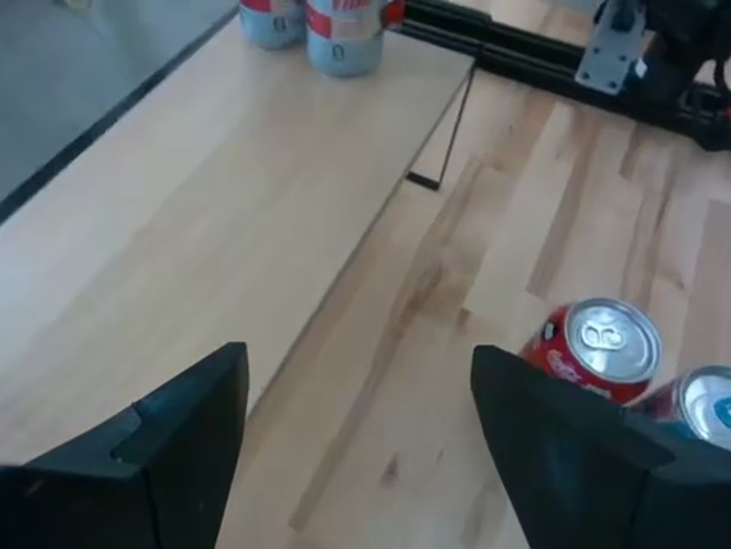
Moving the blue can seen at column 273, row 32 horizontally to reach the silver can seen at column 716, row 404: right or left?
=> Right
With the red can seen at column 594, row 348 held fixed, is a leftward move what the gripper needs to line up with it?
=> No
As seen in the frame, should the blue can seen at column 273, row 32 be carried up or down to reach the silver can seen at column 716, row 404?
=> Down
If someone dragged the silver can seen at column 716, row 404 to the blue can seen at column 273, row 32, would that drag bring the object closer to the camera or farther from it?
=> Farther
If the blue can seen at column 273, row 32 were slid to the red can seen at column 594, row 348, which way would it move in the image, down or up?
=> Down
